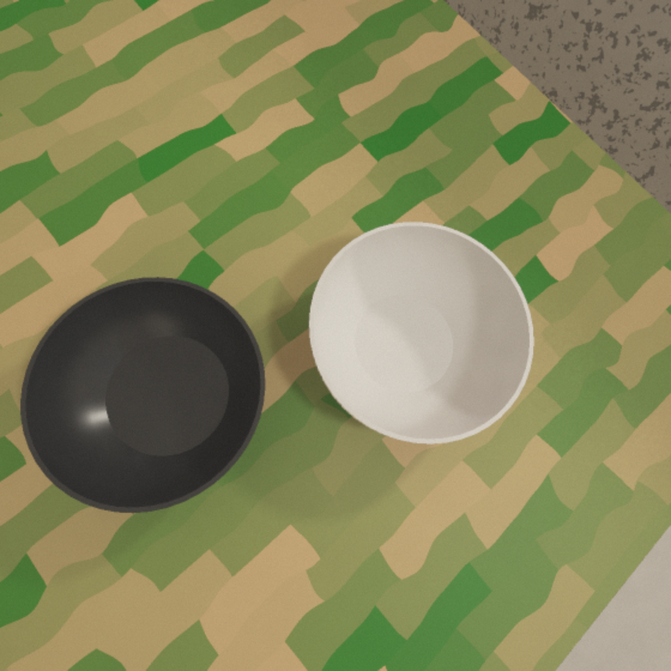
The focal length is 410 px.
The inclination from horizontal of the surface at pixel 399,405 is 35°.
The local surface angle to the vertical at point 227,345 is 44°.
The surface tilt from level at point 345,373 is 39°.
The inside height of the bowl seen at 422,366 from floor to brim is 5 cm.
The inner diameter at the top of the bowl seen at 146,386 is 14 cm.
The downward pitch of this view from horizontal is 75°.
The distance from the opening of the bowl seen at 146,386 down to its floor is 4 cm.
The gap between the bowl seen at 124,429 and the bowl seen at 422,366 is 3 cm.
